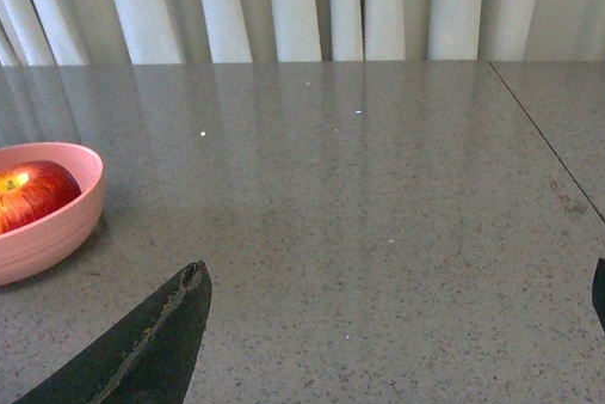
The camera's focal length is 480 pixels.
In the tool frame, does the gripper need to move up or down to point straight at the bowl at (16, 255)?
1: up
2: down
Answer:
2
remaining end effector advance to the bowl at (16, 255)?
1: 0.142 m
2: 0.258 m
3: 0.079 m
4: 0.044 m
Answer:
1
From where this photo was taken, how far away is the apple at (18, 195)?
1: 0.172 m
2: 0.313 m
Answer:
2
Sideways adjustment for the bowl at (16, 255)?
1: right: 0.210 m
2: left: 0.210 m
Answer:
2
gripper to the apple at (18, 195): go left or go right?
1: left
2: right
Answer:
1
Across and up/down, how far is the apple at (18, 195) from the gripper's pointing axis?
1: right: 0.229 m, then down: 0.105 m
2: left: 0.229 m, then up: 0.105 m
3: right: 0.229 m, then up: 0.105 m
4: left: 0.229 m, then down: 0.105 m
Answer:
4
